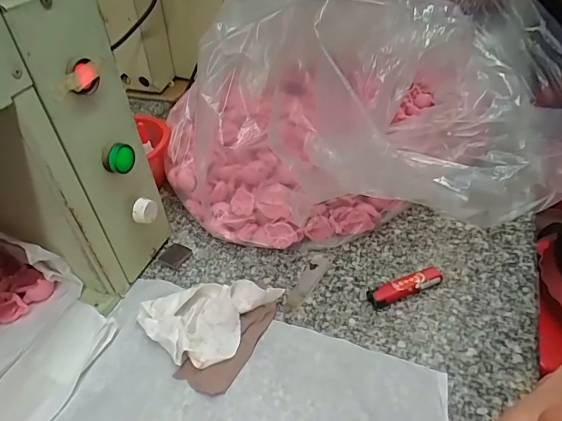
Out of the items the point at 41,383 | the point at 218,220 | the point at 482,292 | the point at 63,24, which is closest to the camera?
the point at 63,24

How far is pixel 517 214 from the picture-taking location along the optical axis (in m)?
0.489

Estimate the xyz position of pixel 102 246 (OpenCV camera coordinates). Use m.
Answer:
(-0.170, 0.035, 0.412)

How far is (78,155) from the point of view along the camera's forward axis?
1.191 feet

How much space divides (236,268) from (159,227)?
10.2 cm

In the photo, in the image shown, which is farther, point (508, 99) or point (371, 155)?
point (508, 99)

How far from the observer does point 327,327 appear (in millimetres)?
408

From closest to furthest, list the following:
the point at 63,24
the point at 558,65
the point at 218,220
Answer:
the point at 63,24
the point at 218,220
the point at 558,65

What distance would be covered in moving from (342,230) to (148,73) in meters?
0.512

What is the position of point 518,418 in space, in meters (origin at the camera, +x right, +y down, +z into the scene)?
(0.095, 0.083, 0.176)

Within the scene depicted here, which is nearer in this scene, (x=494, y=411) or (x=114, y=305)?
(x=494, y=411)

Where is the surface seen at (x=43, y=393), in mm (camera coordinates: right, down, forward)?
(-203, 156, 369)

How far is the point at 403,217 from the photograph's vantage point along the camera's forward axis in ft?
1.674

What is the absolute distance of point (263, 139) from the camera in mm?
443

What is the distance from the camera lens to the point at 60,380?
0.377 m

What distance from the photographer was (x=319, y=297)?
43.4cm

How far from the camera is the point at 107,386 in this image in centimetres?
38.1

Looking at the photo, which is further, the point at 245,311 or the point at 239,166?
the point at 239,166

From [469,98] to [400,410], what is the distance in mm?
392

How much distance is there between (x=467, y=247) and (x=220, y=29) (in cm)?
36.1

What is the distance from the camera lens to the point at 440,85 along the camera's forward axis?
1.716 feet

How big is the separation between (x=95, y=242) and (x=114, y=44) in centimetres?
49.8

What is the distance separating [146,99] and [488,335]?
686mm
